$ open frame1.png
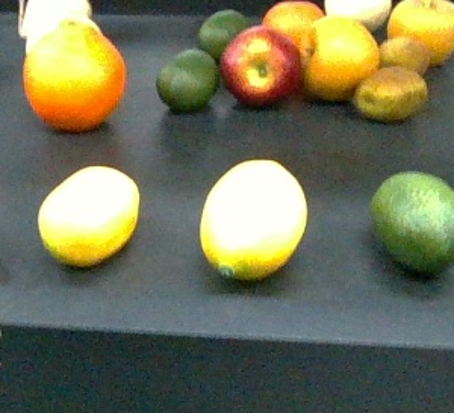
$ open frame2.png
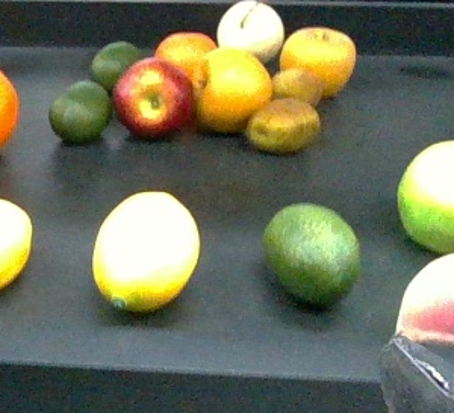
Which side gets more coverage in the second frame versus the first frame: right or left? Right
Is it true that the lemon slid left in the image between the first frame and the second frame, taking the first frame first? Yes
